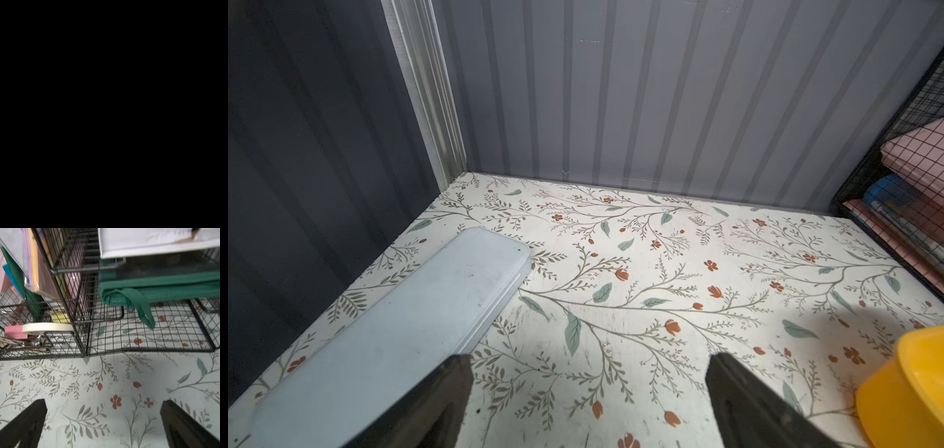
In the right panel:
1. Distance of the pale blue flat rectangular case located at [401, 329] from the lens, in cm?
19.6
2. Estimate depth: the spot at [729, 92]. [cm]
36.6
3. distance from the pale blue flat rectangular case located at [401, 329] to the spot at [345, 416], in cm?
5.3
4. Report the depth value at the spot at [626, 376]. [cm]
21.1
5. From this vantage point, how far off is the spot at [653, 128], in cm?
40.8
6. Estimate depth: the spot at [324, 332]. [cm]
22.2
